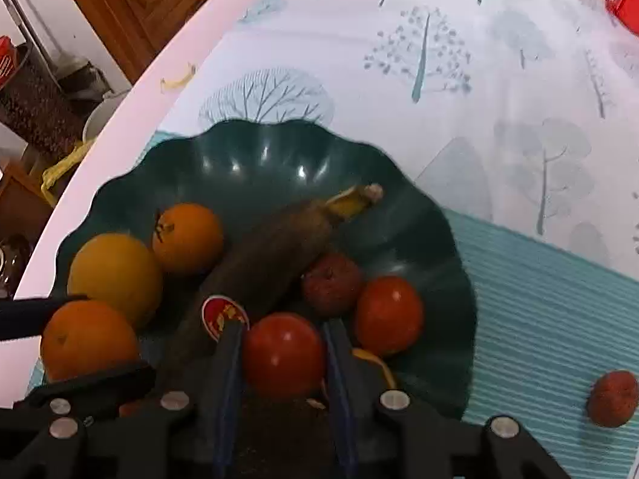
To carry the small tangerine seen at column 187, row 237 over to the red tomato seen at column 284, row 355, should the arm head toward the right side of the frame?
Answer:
yes
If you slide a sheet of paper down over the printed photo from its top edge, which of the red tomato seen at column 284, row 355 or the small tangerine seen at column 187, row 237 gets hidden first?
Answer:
the small tangerine
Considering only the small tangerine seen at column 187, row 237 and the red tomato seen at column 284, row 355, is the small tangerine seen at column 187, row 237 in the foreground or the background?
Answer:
the background
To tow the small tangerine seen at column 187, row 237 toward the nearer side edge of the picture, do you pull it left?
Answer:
yes
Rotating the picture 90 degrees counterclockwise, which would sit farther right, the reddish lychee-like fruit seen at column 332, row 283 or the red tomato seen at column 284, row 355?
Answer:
the red tomato
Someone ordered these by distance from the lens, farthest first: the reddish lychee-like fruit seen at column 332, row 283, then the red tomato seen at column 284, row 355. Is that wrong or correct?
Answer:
correct
